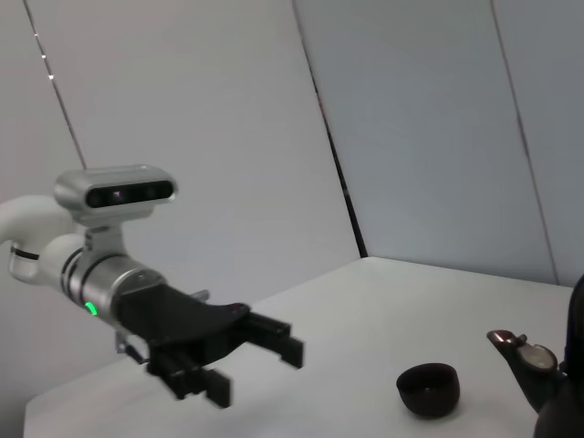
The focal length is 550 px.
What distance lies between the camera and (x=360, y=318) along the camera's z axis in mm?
728

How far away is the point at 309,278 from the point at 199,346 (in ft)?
1.955

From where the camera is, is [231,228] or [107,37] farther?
[231,228]

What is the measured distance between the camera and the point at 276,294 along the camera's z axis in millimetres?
956

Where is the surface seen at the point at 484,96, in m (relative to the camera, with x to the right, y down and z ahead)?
(0.224, -0.148, 0.666)

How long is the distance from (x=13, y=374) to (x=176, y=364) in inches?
20.98

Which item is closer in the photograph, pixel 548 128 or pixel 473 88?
pixel 548 128

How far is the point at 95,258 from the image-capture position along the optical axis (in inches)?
18.74

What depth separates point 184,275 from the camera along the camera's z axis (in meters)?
0.892

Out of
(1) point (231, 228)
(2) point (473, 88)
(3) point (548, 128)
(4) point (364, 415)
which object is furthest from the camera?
(1) point (231, 228)

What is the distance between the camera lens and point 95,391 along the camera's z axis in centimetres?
74.5

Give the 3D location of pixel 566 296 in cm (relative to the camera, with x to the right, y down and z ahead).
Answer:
(29.8, 8.4, 61.9)

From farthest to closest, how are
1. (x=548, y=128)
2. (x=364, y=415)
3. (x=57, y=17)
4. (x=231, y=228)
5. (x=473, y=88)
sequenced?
(x=231, y=228)
(x=57, y=17)
(x=473, y=88)
(x=548, y=128)
(x=364, y=415)

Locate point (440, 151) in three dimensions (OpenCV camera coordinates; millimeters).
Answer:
(197, -94, 767)

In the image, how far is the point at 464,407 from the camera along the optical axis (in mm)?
464

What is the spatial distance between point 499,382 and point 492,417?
0.172ft

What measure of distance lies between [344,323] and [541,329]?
0.817ft

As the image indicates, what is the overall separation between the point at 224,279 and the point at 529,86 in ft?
1.791

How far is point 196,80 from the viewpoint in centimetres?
88.6

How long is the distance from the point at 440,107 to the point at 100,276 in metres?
0.489

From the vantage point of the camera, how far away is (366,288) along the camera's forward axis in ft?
2.762

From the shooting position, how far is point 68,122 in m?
0.809

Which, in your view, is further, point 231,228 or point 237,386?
point 231,228
